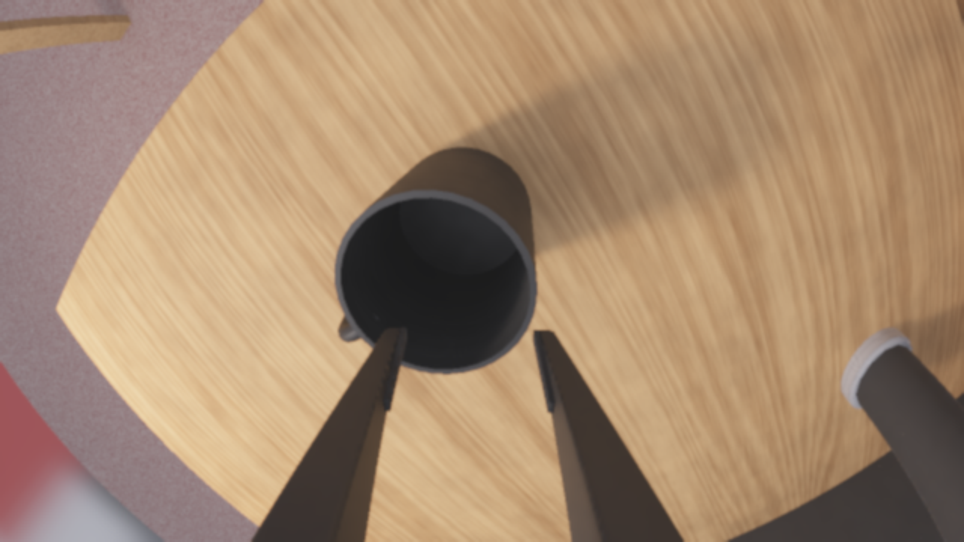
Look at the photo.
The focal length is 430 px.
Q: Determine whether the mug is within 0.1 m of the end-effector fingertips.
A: No
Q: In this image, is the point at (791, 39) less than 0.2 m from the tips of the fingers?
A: No
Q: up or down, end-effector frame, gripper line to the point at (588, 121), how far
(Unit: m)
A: 0.055 up
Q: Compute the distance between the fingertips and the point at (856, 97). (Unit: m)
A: 0.319
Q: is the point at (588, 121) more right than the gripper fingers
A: Yes
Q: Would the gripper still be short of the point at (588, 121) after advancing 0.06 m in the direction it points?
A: Yes
